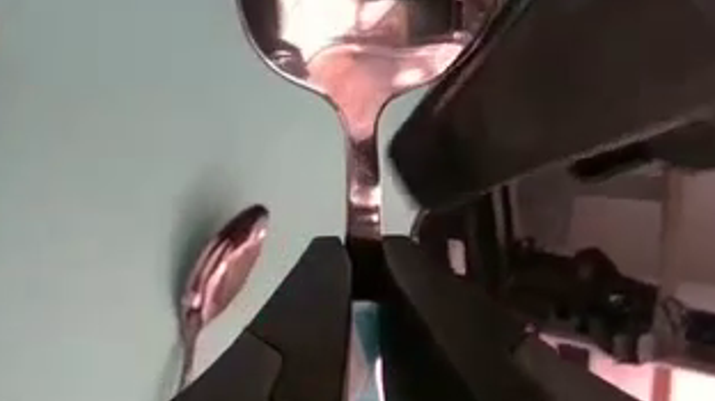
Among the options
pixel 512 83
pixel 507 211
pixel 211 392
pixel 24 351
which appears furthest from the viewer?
pixel 507 211

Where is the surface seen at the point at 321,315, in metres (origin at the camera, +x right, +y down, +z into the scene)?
(-0.004, 0.012, 0.079)

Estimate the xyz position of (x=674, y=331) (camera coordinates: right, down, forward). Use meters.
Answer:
(0.297, 0.122, 0.743)

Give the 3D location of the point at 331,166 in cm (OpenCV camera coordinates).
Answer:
(-1.5, -1.9, 39.6)

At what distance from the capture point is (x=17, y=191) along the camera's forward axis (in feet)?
0.67

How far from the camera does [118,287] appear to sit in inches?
9.78

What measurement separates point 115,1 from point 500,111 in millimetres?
177

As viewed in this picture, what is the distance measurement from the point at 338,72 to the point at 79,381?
0.17 metres

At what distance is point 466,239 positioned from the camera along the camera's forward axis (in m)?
0.72

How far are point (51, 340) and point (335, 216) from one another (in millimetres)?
208

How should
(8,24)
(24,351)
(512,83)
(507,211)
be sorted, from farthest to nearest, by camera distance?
(507,211) > (24,351) > (8,24) > (512,83)

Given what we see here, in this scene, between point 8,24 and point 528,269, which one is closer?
point 8,24

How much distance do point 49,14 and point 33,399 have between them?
11.5 cm

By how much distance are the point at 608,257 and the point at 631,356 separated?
9.5cm

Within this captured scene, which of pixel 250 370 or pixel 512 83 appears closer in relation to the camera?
pixel 250 370

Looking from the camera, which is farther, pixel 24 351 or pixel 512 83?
pixel 24 351

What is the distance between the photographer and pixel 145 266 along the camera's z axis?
10.30 inches

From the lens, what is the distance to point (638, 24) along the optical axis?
3.50 inches

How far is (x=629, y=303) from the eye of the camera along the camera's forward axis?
2.453ft

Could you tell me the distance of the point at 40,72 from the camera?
0.672 ft

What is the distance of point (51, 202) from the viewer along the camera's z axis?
21.5cm

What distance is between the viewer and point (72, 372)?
233mm
